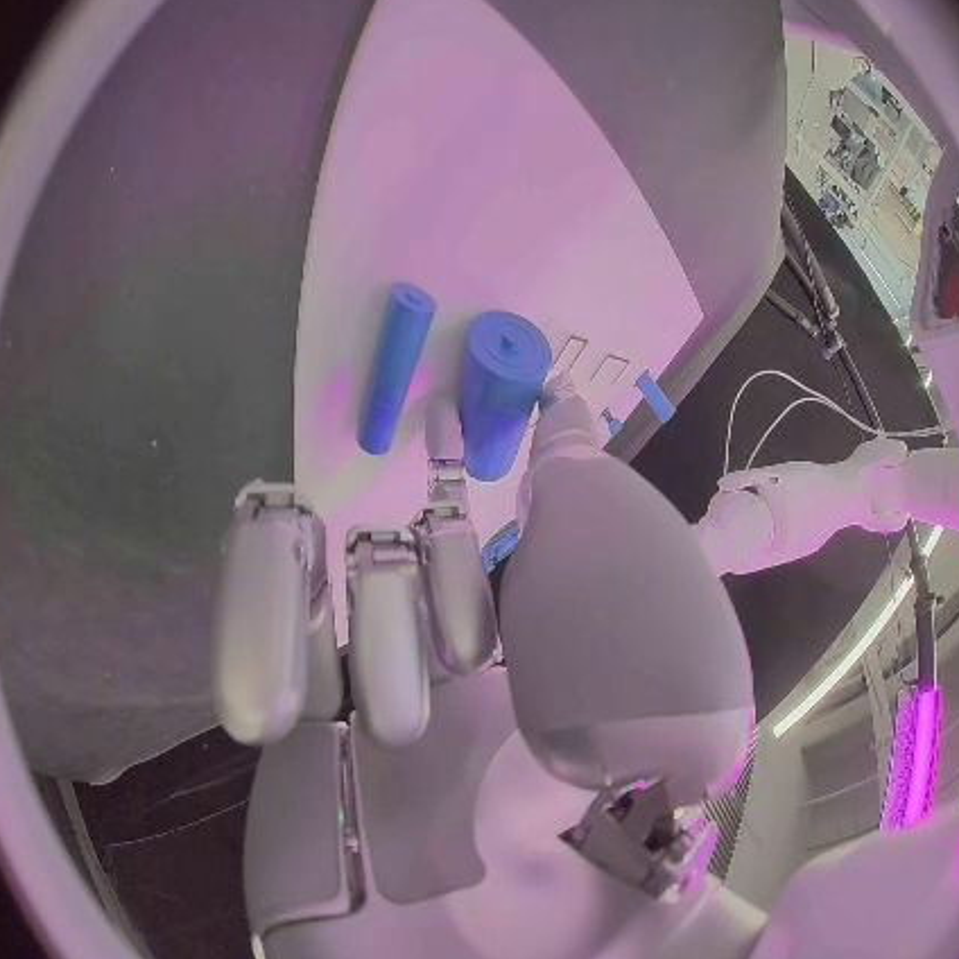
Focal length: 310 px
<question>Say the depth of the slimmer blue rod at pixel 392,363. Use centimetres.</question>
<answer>It's about 8.5 centimetres away.</answer>
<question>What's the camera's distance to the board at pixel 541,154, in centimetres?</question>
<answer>Somewhere near 7.4 centimetres.</answer>
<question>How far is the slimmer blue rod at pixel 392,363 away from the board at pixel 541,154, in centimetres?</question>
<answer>Around 7.1 centimetres.</answer>
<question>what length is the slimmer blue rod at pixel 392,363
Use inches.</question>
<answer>close to 1.9 inches</answer>
